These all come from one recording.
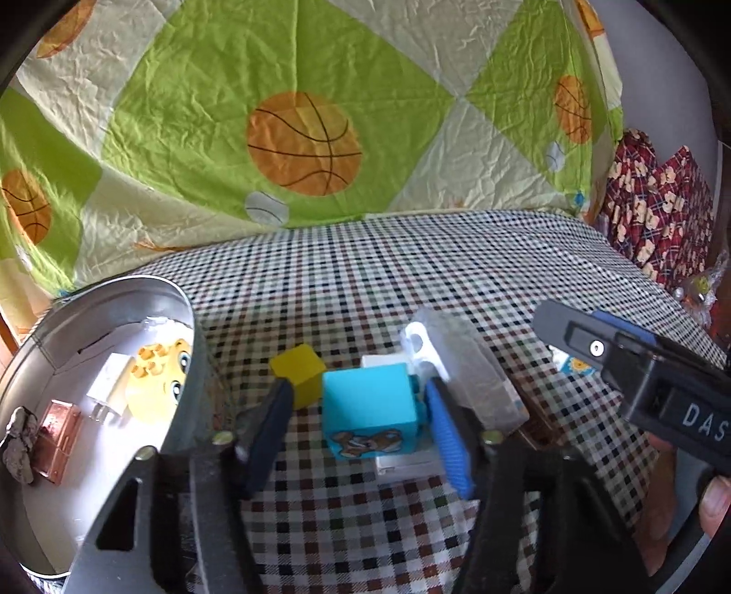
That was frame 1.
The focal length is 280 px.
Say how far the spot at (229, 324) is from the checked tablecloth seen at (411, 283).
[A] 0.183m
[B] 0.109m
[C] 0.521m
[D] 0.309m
[A] 0.183m
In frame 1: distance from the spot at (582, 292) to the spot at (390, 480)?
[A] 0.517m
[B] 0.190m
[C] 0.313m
[C] 0.313m
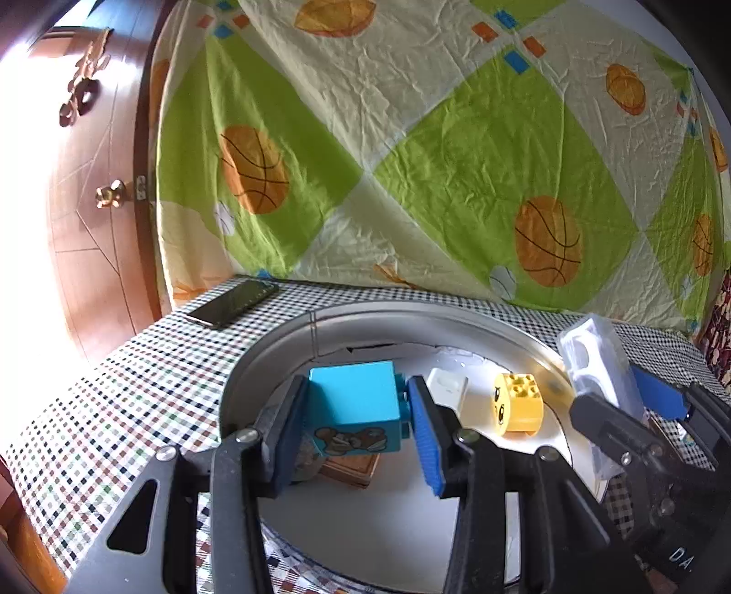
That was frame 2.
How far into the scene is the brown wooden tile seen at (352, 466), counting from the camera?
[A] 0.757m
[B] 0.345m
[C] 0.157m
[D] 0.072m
[C] 0.157m
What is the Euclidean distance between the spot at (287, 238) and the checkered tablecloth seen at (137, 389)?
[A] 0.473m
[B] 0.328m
[B] 0.328m
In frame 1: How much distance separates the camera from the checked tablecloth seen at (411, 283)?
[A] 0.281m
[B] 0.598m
[A] 0.281m
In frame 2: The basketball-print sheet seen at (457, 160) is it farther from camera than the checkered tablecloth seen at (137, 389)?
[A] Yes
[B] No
[A] Yes
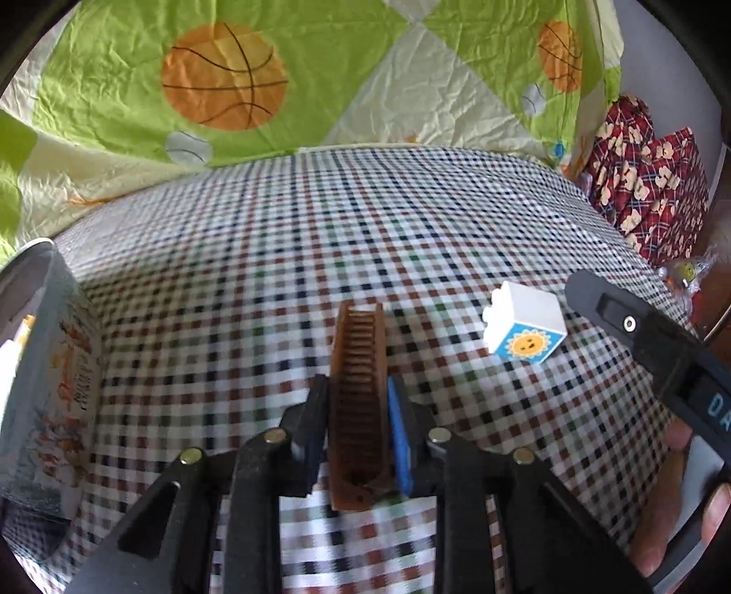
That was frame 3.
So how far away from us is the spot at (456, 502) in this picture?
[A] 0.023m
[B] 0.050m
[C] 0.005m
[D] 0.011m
[B] 0.050m
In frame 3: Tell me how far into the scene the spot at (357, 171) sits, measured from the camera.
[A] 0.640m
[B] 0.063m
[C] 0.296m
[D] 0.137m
[C] 0.296m
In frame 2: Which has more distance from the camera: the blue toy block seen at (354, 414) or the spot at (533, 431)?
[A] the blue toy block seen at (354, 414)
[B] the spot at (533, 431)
[B] the spot at (533, 431)
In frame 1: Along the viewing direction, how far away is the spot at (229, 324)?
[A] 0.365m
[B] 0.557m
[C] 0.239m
[C] 0.239m
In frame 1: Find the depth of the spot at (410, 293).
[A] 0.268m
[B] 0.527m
[A] 0.268m
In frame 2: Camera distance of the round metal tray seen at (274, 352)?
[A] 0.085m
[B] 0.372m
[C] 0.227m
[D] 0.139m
[C] 0.227m
